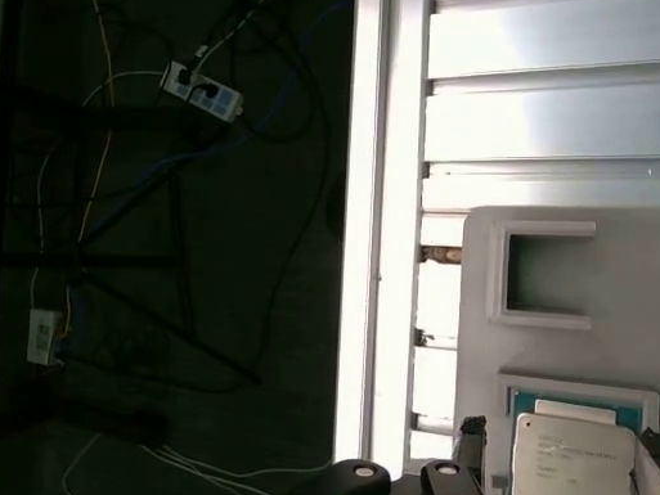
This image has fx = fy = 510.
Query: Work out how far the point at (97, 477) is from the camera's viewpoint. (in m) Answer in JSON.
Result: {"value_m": 1.298}
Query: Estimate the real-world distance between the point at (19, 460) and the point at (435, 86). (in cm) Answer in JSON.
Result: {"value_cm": 163.4}
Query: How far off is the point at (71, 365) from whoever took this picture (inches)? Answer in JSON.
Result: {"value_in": 53.5}
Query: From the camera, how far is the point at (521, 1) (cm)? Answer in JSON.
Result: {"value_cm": 21.3}
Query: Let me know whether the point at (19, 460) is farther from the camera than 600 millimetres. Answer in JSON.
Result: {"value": true}
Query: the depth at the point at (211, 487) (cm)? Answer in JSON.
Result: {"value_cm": 115.0}
